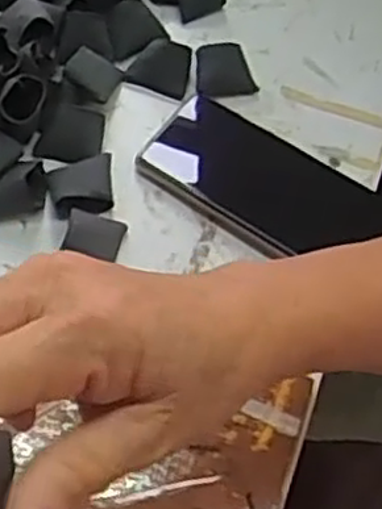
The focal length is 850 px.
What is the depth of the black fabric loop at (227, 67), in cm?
59.4
